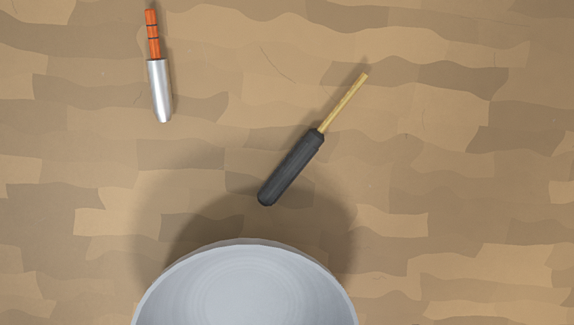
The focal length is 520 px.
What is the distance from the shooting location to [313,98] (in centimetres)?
34.3

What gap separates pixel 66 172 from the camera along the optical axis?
34.8 cm

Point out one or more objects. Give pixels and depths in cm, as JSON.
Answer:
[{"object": "screwdriver", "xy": [302, 152], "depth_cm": 34.0}, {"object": "bowl", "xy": [246, 288], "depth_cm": 38.2}, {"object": "plug", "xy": [158, 72], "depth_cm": 31.7}]

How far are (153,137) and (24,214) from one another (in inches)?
4.19

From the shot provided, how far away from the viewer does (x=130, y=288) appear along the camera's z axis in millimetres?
380

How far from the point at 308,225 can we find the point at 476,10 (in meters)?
0.182

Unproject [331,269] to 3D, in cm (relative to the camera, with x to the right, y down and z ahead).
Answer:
(3.3, 7.9, 38.6)

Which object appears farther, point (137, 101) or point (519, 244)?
point (519, 244)

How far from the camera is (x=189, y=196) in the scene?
360 mm

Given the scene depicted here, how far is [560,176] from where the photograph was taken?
374mm

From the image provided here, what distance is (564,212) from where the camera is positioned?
38.4 centimetres

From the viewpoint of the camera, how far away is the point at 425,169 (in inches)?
14.37

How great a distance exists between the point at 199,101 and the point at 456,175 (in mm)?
186

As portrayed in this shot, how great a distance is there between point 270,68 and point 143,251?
15.9cm

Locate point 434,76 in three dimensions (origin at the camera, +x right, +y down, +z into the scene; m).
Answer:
(0.097, -0.057, 0.343)

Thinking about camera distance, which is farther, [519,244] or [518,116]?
[519,244]

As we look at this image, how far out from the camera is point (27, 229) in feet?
1.179

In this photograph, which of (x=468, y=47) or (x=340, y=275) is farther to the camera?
(x=340, y=275)
